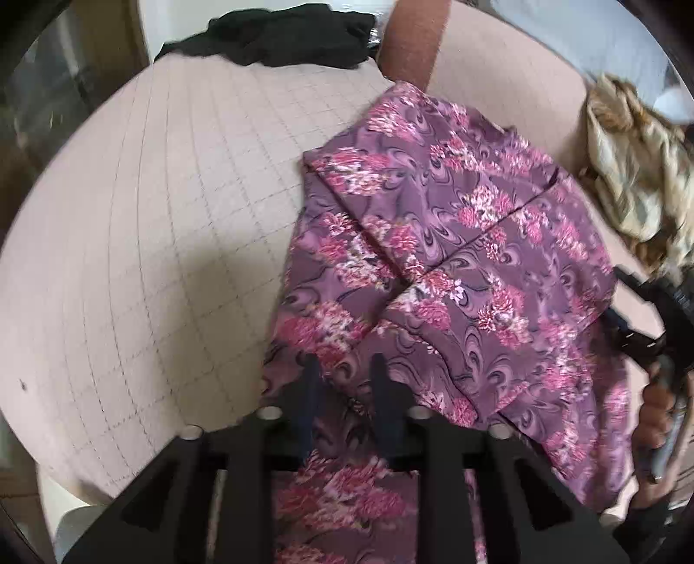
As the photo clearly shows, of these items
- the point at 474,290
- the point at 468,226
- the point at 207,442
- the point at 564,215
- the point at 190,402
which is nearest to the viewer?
the point at 207,442

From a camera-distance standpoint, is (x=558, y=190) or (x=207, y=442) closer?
(x=207, y=442)

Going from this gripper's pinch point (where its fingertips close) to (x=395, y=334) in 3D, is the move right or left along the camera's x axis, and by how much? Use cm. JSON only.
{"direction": "right", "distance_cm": 3.2}

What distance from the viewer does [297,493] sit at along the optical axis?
0.12 metres

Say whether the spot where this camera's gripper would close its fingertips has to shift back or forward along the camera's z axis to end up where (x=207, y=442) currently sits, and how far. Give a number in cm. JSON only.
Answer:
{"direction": "back", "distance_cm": 6.7}

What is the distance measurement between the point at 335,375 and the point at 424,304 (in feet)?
0.24

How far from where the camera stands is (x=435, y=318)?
0.550ft

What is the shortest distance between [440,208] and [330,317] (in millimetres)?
141

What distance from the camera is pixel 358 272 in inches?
7.13

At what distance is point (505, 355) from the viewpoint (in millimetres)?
170

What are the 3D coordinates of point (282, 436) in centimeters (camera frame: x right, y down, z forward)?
(-1.9, 4.3, 7.0)

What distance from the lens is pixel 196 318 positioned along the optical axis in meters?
0.16

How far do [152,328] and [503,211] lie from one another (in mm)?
334

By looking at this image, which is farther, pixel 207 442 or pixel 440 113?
pixel 440 113

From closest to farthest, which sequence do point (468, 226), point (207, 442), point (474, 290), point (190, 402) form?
point (207, 442)
point (190, 402)
point (474, 290)
point (468, 226)

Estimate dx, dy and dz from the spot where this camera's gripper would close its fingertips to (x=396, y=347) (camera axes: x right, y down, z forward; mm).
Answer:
(32, -1, 28)

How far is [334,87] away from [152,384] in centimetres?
40.5

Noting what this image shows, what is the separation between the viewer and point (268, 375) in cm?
14.9

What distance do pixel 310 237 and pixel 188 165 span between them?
0.16 meters

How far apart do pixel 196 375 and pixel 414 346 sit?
140 millimetres

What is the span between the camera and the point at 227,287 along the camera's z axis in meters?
0.17

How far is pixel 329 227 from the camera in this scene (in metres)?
0.19

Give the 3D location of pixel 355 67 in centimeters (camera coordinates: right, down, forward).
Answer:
(1.9, -39.5, 34.3)

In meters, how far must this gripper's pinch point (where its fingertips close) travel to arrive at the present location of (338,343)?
0.03

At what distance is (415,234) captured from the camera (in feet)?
0.63

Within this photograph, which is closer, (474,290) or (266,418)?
(266,418)

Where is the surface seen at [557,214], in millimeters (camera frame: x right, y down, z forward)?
(286, -106, 263)
